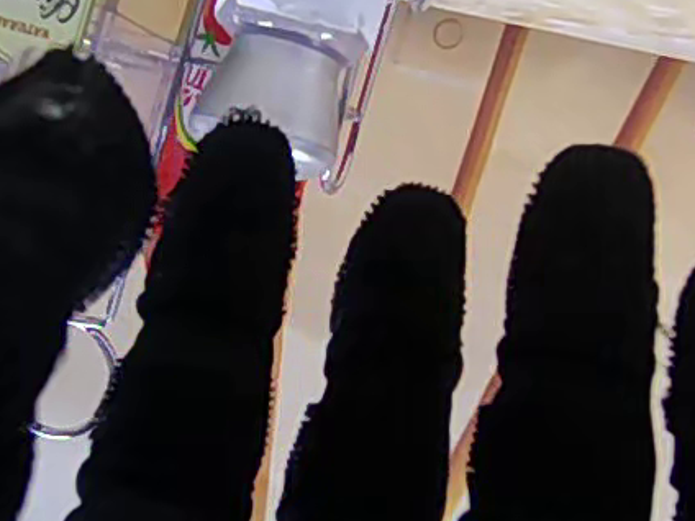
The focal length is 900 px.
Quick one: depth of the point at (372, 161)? approximately 445 mm
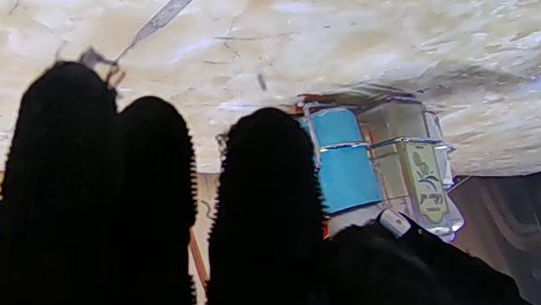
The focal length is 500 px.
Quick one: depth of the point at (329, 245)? approximately 107 mm
